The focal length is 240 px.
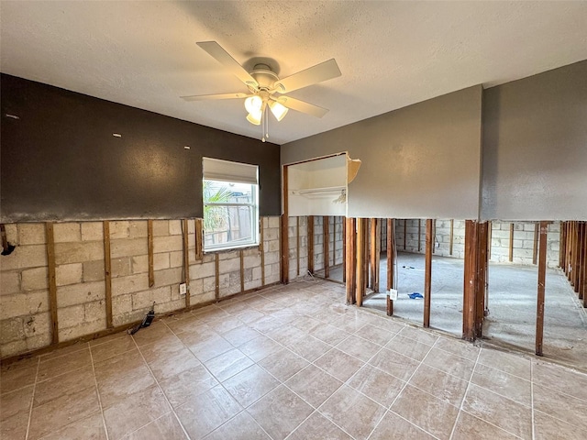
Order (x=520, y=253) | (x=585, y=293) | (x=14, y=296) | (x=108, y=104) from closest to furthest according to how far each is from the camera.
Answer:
(x=14, y=296), (x=108, y=104), (x=585, y=293), (x=520, y=253)

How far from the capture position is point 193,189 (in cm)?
329

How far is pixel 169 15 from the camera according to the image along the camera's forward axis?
146 cm

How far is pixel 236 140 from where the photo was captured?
12.2ft

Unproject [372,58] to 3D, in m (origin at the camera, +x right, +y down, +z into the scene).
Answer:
(0.63, -1.28, 1.87)

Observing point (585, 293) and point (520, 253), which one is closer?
point (585, 293)

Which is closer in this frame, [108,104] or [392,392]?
[392,392]

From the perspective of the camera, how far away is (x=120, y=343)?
2.47 meters

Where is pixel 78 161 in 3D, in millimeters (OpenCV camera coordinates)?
(-2235, -605, 2459)

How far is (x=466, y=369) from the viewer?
2018 mm

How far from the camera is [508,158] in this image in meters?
2.28

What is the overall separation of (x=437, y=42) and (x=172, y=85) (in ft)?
7.48

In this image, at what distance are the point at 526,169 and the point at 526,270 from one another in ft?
15.1

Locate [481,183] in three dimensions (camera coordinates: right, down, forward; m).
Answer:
(1.88, -0.36, 2.37)

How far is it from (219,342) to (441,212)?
2.74 metres

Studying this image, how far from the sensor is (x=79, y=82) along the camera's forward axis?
2.23 metres

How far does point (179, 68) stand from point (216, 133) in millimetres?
1493

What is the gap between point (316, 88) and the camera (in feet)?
7.55

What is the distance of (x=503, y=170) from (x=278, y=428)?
2914mm

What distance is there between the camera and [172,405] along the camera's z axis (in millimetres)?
1670

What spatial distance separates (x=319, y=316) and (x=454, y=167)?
7.59 feet

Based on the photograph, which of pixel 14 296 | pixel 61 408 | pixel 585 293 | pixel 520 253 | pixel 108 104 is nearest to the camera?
pixel 61 408

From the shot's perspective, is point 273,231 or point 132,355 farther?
point 273,231
